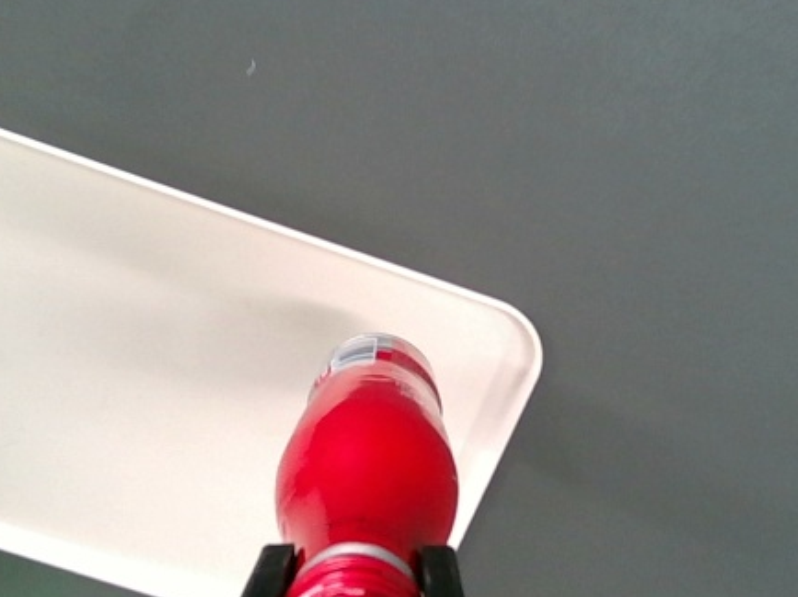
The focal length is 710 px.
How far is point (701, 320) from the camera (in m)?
0.388
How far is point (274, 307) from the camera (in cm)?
39.0
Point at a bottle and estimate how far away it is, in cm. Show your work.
Position in the image: (368, 491)
Edges: (282, 534), (447, 534)
Size in the image = 447 − 282 = 165 px
Real size ≈ 3.9 cm
Distance = focal length × real size / size in the image = 710 × 3.9 / 165 = 16.8 cm
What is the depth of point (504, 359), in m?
0.398
